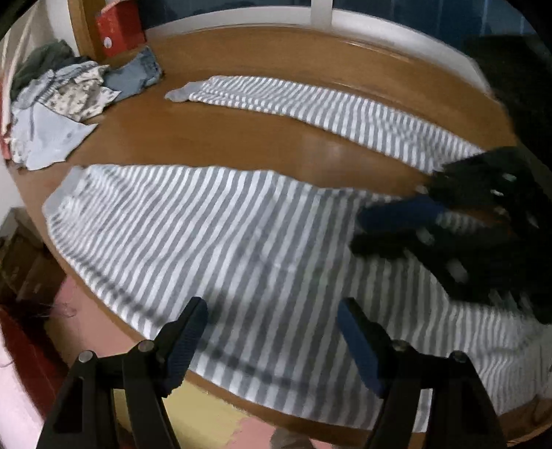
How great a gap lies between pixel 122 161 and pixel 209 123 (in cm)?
12.5

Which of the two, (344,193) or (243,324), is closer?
(243,324)

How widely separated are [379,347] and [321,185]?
0.15m

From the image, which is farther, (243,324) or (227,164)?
(227,164)

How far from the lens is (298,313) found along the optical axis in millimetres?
138

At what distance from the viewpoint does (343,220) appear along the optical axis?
17.8 centimetres

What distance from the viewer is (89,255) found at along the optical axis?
0.16 meters

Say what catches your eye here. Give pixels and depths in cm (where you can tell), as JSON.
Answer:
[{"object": "wooden table", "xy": [204, 138], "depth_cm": 24.4}, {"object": "red box", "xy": [119, 27]}]

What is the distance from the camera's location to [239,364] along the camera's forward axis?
0.389 feet

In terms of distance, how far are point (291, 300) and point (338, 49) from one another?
377mm

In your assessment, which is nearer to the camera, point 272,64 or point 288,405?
point 288,405

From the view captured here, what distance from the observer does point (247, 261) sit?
6.17 inches

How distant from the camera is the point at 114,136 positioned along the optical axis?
0.28m

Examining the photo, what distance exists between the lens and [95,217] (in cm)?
18.9

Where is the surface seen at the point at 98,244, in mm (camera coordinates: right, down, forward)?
(-174, 16, 170)

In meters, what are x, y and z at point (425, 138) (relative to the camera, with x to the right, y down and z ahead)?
(0.202, -0.119, 0.241)

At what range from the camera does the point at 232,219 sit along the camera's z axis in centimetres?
17.9

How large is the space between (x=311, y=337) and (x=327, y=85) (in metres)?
0.37
